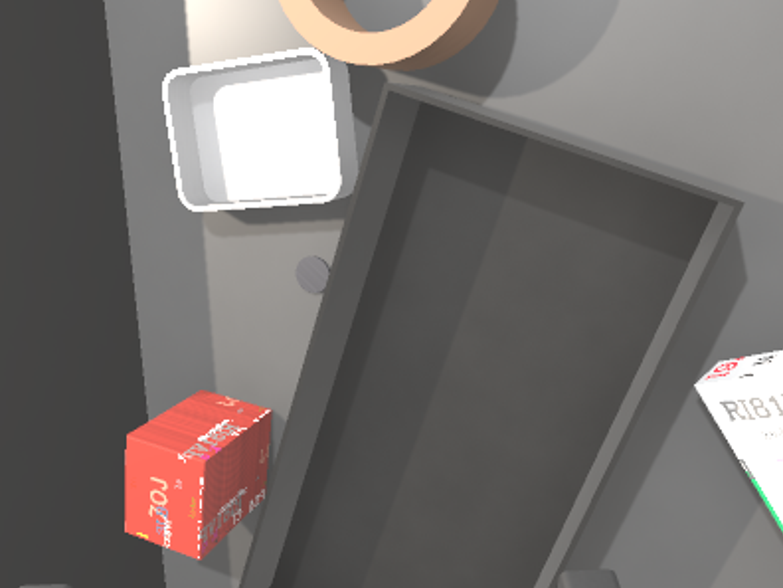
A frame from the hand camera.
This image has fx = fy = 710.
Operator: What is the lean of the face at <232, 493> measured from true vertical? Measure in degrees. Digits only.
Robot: 0
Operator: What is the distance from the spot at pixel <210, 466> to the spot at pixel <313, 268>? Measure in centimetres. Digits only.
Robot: 12.5
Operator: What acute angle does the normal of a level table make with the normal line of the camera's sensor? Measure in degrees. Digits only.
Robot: 24
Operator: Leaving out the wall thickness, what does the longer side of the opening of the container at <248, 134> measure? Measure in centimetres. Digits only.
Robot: 9.6
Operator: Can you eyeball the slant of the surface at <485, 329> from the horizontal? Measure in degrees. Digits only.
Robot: 0
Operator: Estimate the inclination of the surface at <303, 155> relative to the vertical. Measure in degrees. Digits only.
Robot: 90
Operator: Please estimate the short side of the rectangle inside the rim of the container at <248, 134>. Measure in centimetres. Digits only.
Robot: 7.2
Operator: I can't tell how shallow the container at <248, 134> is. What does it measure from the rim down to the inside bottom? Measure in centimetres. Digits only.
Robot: 2.2
